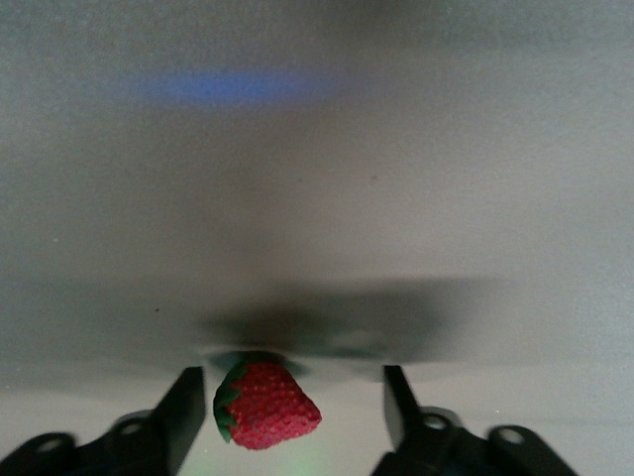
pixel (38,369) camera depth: 16.6 cm
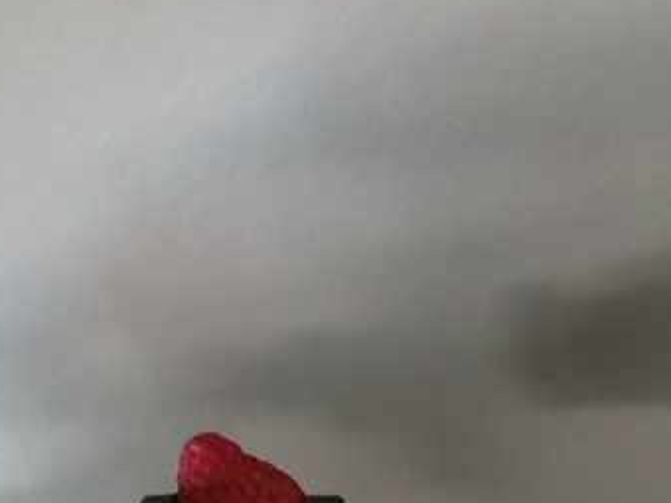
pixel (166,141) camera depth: 25.5 cm
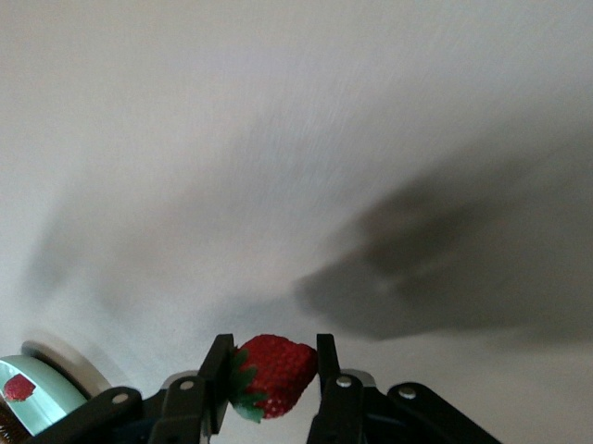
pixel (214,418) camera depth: 12.3 cm
